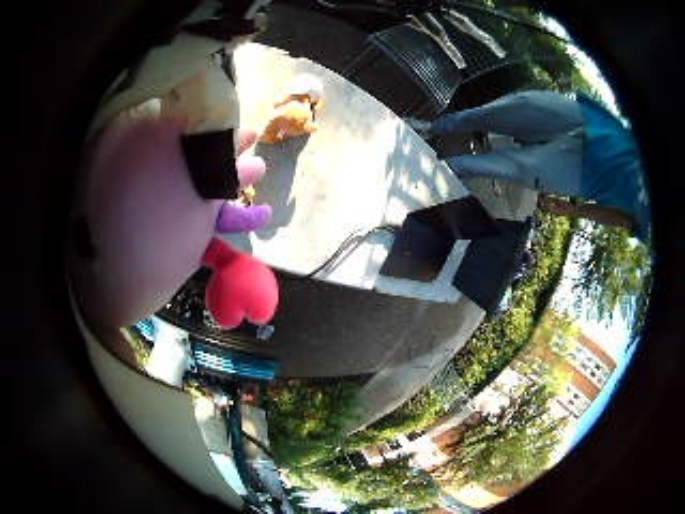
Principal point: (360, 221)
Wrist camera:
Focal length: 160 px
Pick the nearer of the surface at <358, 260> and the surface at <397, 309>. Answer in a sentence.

Of the surface at <358, 260> and the surface at <397, 309>, the one in front from the camera's view is the surface at <358, 260>.

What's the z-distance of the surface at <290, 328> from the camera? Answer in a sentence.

The surface at <290, 328> has a depth from the camera of 1092 millimetres.

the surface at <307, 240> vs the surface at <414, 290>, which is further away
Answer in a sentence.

Seen from the camera, of the surface at <307, 240> and the surface at <414, 290> the further one is the surface at <414, 290>.

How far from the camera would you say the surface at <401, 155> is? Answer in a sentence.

Looking through the camera, the surface at <401, 155> is about 483 millimetres away.

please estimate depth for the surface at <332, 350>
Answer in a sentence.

The surface at <332, 350> lies at roughly 1326 millimetres from the camera.

